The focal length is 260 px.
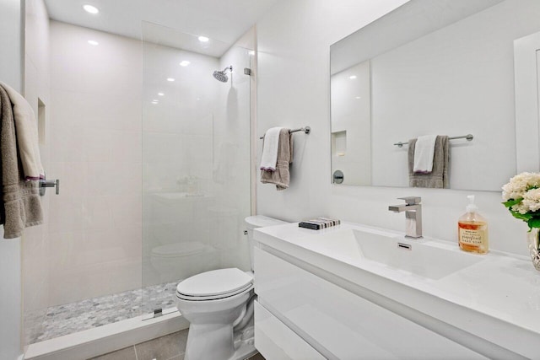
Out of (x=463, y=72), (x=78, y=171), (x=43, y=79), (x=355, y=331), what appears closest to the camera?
(x=355, y=331)

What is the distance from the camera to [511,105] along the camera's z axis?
819 millimetres

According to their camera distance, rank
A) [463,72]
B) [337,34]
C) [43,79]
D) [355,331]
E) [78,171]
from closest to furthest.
[355,331] < [463,72] < [337,34] < [43,79] < [78,171]

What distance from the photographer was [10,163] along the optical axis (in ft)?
2.82

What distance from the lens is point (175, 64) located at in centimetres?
188

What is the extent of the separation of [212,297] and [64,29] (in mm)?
2480

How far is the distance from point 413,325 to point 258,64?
204 centimetres

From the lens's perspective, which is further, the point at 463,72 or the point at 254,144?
the point at 254,144

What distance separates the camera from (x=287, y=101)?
1791mm

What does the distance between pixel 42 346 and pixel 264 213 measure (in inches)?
61.7

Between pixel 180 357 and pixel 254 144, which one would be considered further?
pixel 254 144

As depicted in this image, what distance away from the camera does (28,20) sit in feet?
4.84

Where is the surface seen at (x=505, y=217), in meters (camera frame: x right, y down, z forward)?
(0.76, 0.12, 0.83)

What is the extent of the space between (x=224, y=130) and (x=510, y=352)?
197cm

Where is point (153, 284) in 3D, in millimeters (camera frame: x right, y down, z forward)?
(-832, 745, 1849)

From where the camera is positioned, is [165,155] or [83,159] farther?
[83,159]

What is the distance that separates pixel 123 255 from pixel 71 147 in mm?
1038

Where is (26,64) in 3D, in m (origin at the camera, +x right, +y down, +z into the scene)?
(-1.34, -0.64, 1.43)

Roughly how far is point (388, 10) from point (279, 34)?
0.90 metres

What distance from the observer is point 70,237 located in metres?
2.19

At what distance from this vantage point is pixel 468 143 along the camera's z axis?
0.92 meters

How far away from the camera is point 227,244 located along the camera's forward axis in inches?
83.8

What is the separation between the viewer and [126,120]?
2.41 m
